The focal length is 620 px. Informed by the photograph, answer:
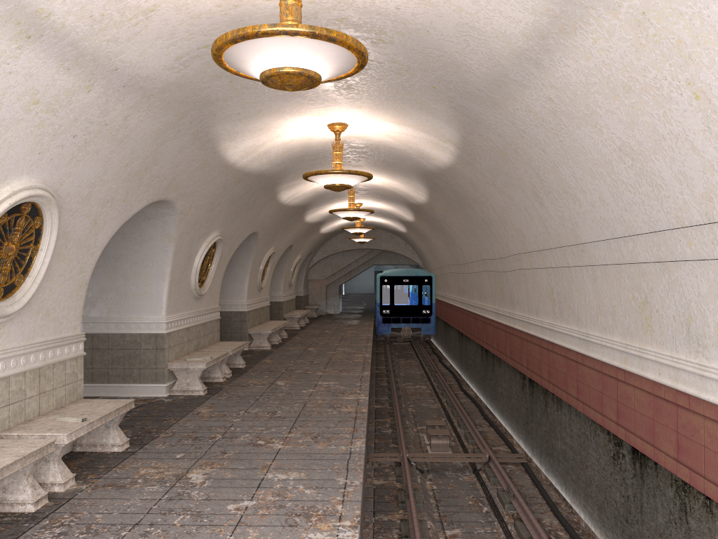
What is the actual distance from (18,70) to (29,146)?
0.85 meters

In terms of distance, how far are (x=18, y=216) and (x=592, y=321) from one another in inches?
227

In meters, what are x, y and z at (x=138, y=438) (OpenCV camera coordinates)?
(-2.52, 1.93, 7.11)

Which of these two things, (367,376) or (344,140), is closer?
(344,140)

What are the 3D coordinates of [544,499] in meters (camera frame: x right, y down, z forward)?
(2.36, 2.92, 7.90)

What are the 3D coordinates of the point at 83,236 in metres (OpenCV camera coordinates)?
(-2.88, -0.35, 6.48)

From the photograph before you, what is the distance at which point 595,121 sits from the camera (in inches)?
185

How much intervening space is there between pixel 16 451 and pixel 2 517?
516 millimetres

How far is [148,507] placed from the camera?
4974mm

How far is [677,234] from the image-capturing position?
4.44 meters

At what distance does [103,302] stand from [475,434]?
21.3 ft

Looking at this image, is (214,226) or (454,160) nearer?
(454,160)

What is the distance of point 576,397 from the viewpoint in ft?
23.8

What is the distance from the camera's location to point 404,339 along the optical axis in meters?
27.3

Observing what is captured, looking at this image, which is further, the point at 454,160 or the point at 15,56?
the point at 454,160

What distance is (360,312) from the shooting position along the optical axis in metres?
31.4

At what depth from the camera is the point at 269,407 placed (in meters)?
8.76

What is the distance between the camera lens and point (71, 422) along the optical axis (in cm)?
572

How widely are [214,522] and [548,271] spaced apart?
5222 millimetres

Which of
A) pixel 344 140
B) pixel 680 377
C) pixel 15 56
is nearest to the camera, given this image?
pixel 15 56

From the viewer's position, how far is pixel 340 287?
105ft

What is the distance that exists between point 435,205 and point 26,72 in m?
10.1

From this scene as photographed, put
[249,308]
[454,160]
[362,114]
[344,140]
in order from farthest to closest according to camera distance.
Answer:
1. [249,308]
2. [344,140]
3. [454,160]
4. [362,114]
